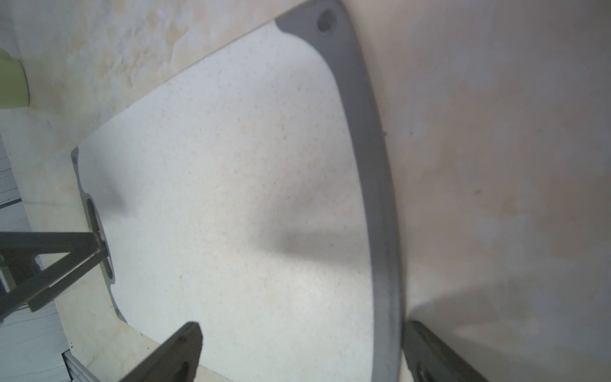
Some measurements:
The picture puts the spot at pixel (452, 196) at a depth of 7.5 cm.
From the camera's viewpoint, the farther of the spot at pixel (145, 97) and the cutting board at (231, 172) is the spot at pixel (145, 97).
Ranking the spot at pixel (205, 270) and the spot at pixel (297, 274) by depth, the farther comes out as the spot at pixel (205, 270).
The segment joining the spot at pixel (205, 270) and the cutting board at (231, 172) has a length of 7.6 cm.
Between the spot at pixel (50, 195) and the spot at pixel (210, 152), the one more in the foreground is the spot at pixel (210, 152).
